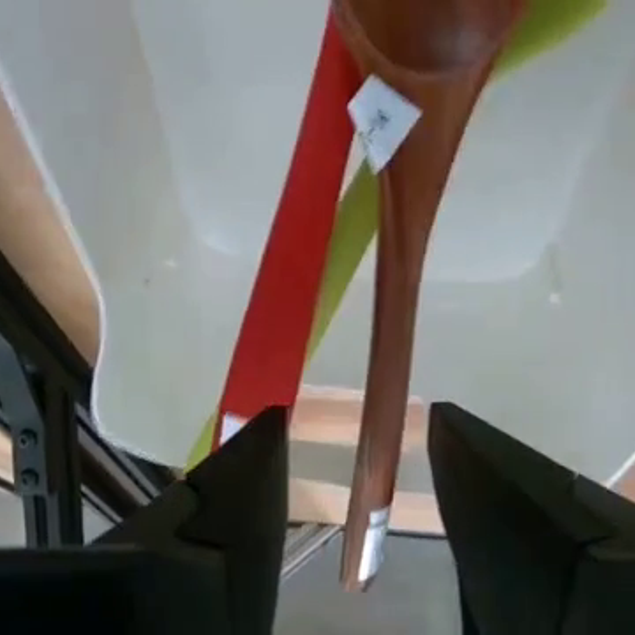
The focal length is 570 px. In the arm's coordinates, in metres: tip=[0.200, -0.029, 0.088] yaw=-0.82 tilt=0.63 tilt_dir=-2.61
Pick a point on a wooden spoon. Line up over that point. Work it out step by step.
Wooden spoon: pixel (424, 43)
Spot straight below the gripper: (362, 343)
Gap right in the image ≈ 0.004 m
Gap up in the image ≈ 0.045 m
Image right, in the arm's axes = (cos(yaw), sin(yaw)) = (cos(-0.82), sin(-0.82)) = (0.682, -0.731)
Image up, in the arm's axes = (-sin(yaw), cos(yaw)) = (0.731, 0.682)
Move = gap right × image right + gap up × image up = 0.004 × (0.682, -0.731) + 0.045 × (0.731, 0.682) = (0.036, 0.028) m
New position = tip + move = (0.200, -0.029) + (0.036, 0.028) = (0.236, -0.001) m
Distance to move = √(0.036² + 0.028²) = 0.046 m
Already lined up (within 0.02 m)? 0.046 ≥ 0.02, so no
